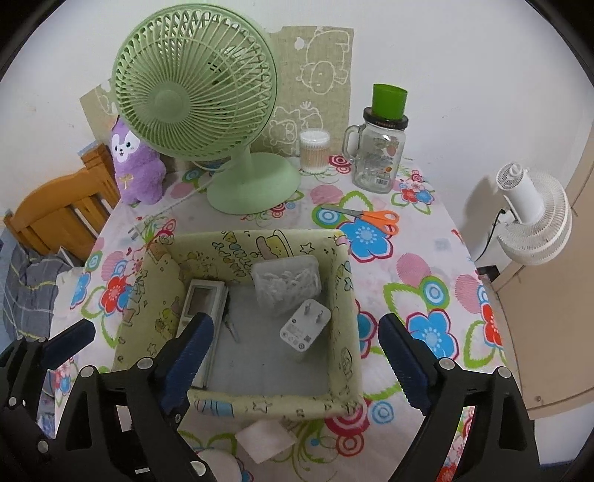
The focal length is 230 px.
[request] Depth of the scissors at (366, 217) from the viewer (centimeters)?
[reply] 34.6 centimeters
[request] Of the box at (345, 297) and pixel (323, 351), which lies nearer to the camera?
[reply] the box at (345, 297)
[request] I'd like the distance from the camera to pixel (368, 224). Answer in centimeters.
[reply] 33.7 centimeters
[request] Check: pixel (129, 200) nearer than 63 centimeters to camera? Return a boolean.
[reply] true
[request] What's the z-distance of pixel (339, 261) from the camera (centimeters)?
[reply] 18.9 centimeters
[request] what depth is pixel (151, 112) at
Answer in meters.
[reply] 0.178 meters
